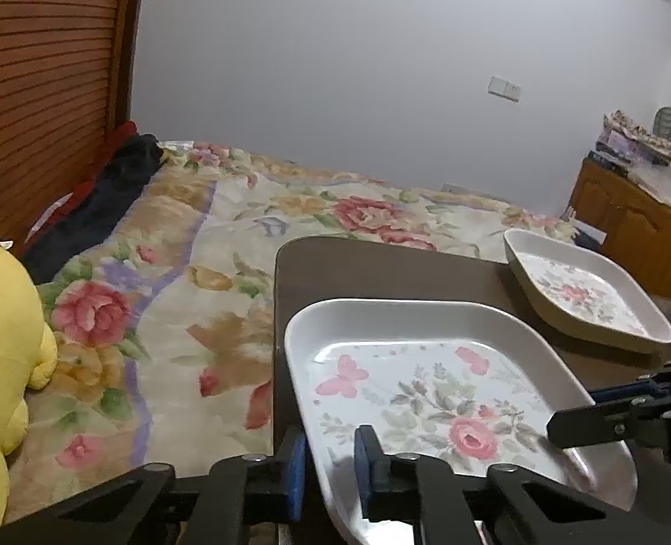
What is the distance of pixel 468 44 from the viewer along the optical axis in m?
1.870

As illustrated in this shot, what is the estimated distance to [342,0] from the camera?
1.742 metres

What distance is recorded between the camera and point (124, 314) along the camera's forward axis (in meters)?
0.570

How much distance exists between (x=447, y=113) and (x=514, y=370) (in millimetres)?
2057

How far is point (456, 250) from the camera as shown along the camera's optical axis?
43.23 inches

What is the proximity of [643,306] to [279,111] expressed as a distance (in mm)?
1897

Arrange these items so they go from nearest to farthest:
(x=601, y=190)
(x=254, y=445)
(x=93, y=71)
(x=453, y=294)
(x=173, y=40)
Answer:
(x=453, y=294) → (x=254, y=445) → (x=93, y=71) → (x=173, y=40) → (x=601, y=190)

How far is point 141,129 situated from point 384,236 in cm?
149.6

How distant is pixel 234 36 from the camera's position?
1.783m

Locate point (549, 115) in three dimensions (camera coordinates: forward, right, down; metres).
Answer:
(2.048, 1.103, -0.862)

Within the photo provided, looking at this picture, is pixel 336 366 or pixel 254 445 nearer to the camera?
pixel 336 366

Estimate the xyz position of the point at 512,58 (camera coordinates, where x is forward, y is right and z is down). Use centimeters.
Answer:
(190.5, 86.0, -109.1)

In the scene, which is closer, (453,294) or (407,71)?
(453,294)

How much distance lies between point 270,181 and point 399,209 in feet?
1.228

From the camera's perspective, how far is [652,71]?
74.18 inches

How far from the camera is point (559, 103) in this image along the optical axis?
6.612 ft

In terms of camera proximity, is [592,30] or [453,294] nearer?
[453,294]

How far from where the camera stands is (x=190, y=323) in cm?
61.1

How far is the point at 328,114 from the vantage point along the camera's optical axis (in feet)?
6.587

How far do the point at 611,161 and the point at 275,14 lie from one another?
1.783 meters

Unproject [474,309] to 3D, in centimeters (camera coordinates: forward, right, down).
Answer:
(23.1, 7.5, 1.9)

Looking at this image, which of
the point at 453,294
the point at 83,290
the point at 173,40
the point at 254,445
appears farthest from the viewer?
the point at 173,40

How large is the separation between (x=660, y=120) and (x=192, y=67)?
249.8cm
